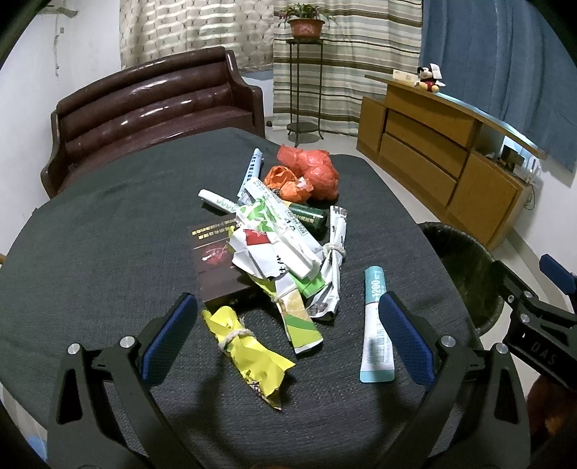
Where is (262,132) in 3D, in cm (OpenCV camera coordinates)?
(-22.5, -83.9, 171.0)

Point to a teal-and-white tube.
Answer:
(375, 324)

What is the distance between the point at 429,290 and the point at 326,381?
0.12 metres

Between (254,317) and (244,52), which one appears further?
(244,52)

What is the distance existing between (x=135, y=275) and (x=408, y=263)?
0.26 m

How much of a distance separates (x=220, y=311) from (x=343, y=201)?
0.18 meters

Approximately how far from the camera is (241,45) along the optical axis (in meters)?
1.56

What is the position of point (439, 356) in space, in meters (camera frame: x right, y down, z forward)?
(0.052, 0.043, 0.056)

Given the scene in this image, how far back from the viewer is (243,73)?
1.78 metres

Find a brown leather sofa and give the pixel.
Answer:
[144, 112]

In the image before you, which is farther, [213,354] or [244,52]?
[244,52]

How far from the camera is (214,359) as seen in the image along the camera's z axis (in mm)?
127

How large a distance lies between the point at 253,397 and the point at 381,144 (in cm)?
167.5

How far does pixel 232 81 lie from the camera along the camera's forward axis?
1.66 meters

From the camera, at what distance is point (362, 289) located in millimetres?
166

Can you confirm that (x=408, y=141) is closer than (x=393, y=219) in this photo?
No

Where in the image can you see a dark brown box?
[216,263]

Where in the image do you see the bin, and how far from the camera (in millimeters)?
(465,274), 338 millimeters

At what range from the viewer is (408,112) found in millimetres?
1045

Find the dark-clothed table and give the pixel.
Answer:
[90, 252]

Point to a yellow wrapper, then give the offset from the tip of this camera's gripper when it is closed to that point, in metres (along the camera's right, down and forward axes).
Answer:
(249, 350), offset (-0.022, 0.029, -0.021)

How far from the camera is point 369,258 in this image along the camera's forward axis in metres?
0.19

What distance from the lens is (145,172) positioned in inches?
12.63
